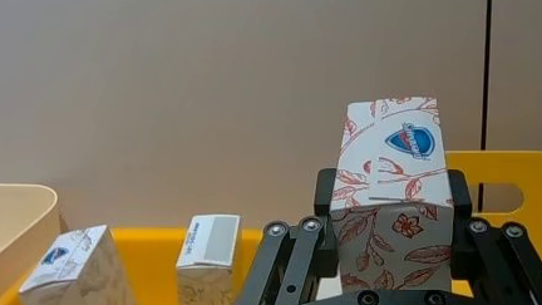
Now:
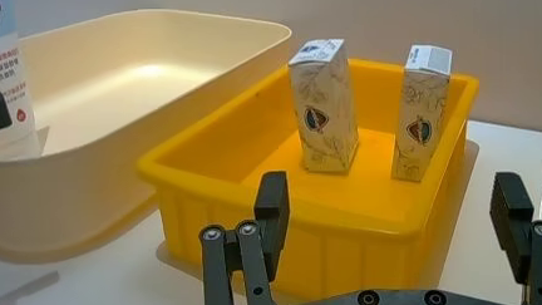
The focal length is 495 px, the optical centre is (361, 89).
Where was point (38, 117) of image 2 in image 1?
out of view
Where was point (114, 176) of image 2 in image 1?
out of view
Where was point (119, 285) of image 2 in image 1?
out of view
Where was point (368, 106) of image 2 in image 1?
[159, 281]
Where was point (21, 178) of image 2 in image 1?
out of view
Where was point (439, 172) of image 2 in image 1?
out of view
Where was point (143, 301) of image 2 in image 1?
out of view
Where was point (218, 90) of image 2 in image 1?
out of view
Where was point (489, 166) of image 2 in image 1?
out of view
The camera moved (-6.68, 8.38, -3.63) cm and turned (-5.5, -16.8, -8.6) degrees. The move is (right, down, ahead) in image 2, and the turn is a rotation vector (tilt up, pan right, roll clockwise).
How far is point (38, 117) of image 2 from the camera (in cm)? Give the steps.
Same point in image 1: out of view, so can't triangulate
Depth by eye ≈ 51.0 cm
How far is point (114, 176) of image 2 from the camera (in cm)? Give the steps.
Same point in image 1: out of view, so can't triangulate
Depth by eye ≈ 33.0 cm
